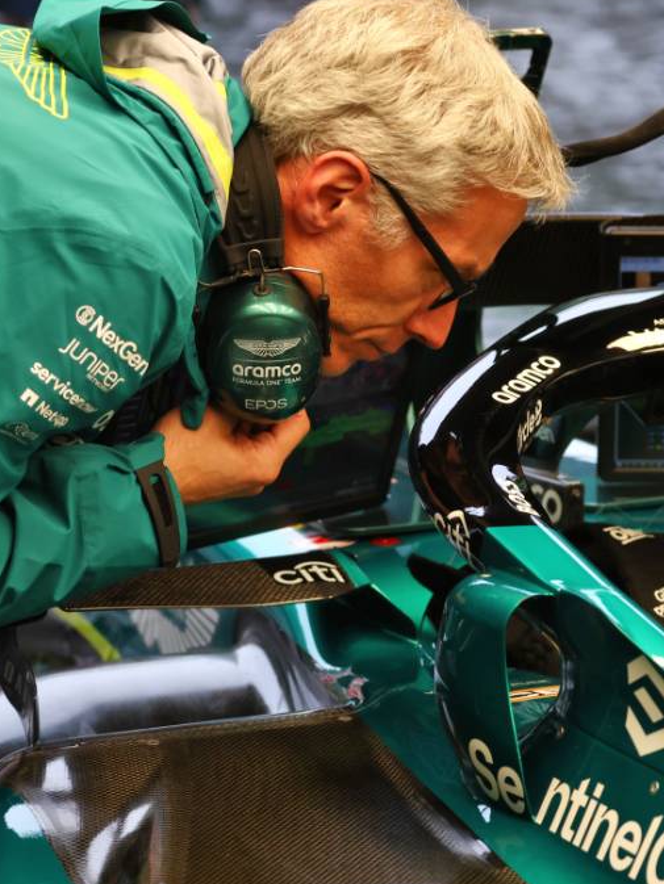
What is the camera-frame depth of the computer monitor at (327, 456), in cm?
352.3
